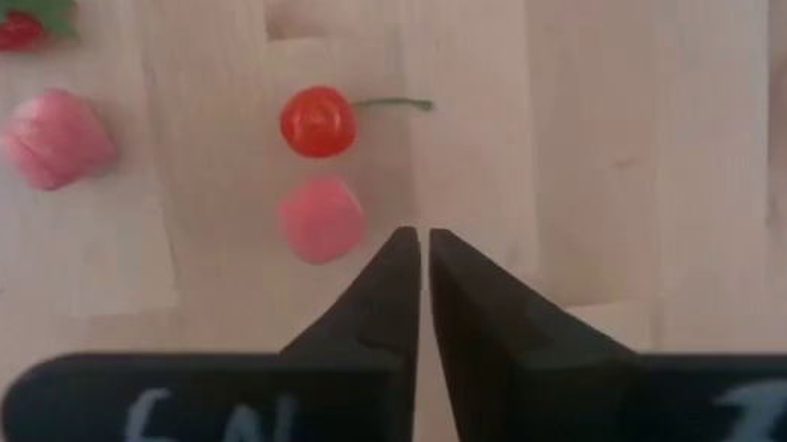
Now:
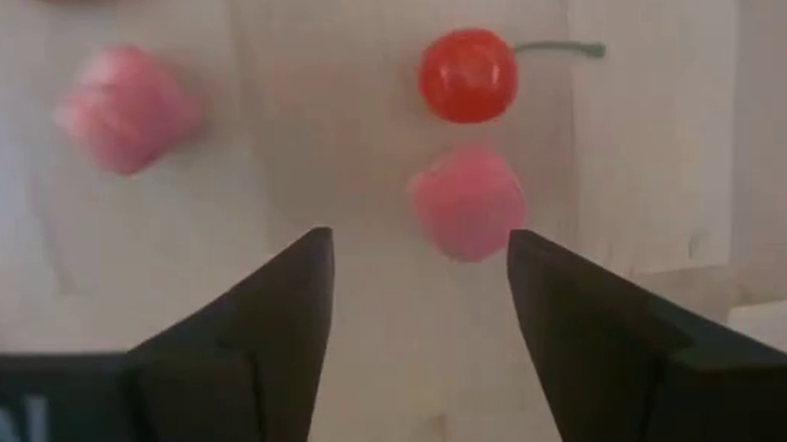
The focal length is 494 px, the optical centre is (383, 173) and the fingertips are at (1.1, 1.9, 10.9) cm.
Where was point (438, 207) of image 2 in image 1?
[297, 223]
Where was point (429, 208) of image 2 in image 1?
[290, 224]
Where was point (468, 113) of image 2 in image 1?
[317, 150]
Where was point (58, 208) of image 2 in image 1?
out of view
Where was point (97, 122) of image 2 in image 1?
[25, 148]
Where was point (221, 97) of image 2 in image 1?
[131, 134]
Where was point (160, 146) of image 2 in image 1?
[78, 170]
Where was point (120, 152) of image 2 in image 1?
[42, 173]
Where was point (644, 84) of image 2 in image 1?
[466, 131]
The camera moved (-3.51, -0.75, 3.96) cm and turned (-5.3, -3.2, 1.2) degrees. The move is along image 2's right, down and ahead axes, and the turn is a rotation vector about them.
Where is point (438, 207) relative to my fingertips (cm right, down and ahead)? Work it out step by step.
In image 1: (297, 223)
Lens distortion: small
With the camera's turn undone = (297, 223) rotated by (5.3, 3.2, -1.2) degrees = (326, 178)
Shift in x = 326 - 438 = -112 px
Pixels from centre = 326 - 383 = -57 px
Depth = (focal length × move right - pixels from centre × move ahead) / shift = (494 × (-3.51) - (-57) × 3.96) / (-112) = (-1733.94 - (-225.72)) / (-112) = -1508.22 / (-112) = 13.5 cm
Right of the camera = (x - centre x) × depth / focal length = (438 - 383) × 13.5 / 494 = 1.5 cm
Down from the camera = (y - centre y) × depth / focal length = (207 - 173) × 13.5 / 494 = 0.9 cm
Offset = (right, down, depth) - fingertips = (1.5, 0.9, 13.5) - (1.1, 1.9, 10.9) = (0.4, -1.0, 2.6) cm
Between the fingers? no
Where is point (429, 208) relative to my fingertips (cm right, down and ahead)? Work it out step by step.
In image 1: (290, 224)
Lens distortion: small
With the camera's turn undone = (290, 224) rotated by (5.3, 3.2, -1.2) degrees = (319, 179)
Shift in x = 319 - 429 = -110 px
Pixels from centre = 319 - 383 = -64 px
Depth = (focal length × move right - pixels from centre × move ahead) / shift = (494 × (-3.51) - (-64) × 3.96) / (-110) = (-1733.94 - (-253.44)) / (-110) = -1480.5 / (-110) = 13.5 cm
Right of the camera = (x - centre x) × depth / focal length = (429 - 383) × 13.5 / 494 = 1.3 cm
Down from the camera = (y - centre y) × depth / focal length = (208 - 173) × 13.5 / 494 = 1.0 cm
Offset = (right, down, depth) - fingertips = (1.3, 1.0, 13.5) - (1.1, 1.9, 10.9) = (0.2, -0.9, 2.6) cm
Between the fingers? no
